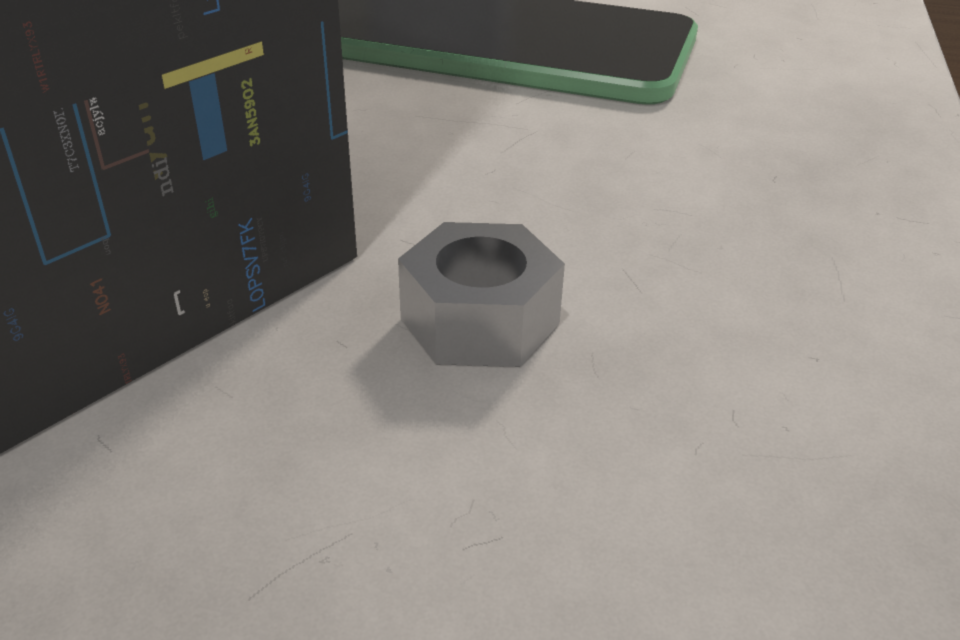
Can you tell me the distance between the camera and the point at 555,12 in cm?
35.9

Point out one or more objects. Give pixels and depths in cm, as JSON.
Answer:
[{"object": "phone", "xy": [526, 43], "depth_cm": 33.2}]

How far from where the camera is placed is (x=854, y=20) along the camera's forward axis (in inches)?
15.01

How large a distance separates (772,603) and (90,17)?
0.151 metres

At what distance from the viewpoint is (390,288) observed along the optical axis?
0.226 metres

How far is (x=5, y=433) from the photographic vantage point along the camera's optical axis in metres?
0.178

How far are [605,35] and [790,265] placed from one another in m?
0.141

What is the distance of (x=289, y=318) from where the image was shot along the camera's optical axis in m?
0.215

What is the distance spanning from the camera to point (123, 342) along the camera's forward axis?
0.190 metres

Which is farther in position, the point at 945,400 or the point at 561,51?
the point at 561,51

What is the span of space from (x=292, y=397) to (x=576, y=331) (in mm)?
66

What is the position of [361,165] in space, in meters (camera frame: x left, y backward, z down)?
(0.035, -0.275, -0.046)

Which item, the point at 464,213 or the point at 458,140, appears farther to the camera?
the point at 458,140

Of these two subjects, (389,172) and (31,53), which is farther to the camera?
(389,172)

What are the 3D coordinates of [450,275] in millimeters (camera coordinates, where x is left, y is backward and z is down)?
(7, -216, -10)

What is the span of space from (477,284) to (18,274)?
9.9cm

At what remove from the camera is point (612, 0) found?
396 millimetres

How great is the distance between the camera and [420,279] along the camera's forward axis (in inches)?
7.84
